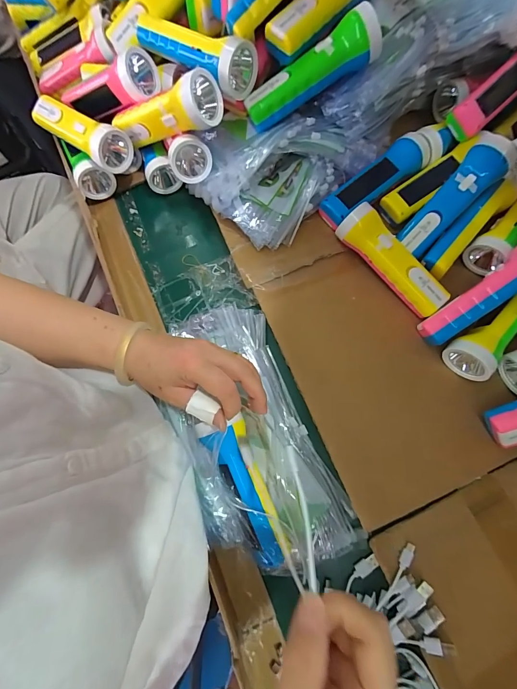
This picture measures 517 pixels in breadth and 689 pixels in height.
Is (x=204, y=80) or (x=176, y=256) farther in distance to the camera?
(x=176, y=256)

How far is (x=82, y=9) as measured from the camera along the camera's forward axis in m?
0.49

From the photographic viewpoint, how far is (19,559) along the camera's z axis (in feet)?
0.56

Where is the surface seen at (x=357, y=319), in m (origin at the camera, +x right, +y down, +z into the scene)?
(0.132, -0.033, 0.417)

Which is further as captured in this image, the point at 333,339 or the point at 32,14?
the point at 32,14

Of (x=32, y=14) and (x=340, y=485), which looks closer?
(x=340, y=485)

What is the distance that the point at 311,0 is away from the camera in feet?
1.10

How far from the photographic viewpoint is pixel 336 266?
433 mm

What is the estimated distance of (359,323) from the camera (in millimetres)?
415

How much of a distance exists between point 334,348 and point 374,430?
0.366 feet

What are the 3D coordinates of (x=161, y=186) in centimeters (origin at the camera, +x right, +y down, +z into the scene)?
(-15.0, -24.4, 48.3)

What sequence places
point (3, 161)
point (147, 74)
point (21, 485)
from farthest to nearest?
point (3, 161) → point (147, 74) → point (21, 485)

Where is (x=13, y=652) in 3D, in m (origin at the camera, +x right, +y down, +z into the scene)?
(-0.119, 0.150, 0.153)

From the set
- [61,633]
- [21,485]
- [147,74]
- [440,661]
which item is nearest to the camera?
[61,633]

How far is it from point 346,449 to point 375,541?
0.10 m

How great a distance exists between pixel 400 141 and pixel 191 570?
0.57 metres

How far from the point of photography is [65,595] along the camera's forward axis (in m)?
0.18

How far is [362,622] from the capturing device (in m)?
0.17

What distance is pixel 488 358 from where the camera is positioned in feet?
1.15

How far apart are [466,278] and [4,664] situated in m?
0.56

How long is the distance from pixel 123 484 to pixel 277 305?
273mm

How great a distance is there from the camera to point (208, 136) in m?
0.44

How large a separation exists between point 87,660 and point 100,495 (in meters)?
0.09
